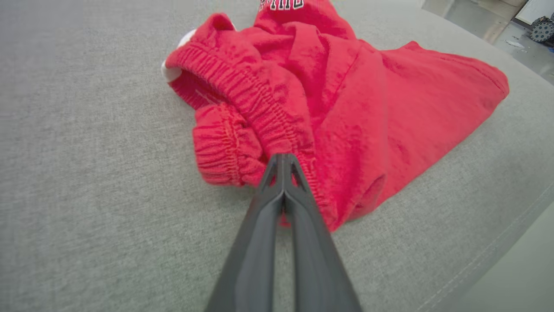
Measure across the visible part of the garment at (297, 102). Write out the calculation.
True span ≈ 20.9 cm
Endpoints: (171, 53), (439, 159)
Apparent span = √((439 - 171)² + (159 - 53)²) = 288 px
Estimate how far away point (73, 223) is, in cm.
9.9
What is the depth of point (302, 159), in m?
0.11
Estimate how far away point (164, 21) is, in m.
0.22
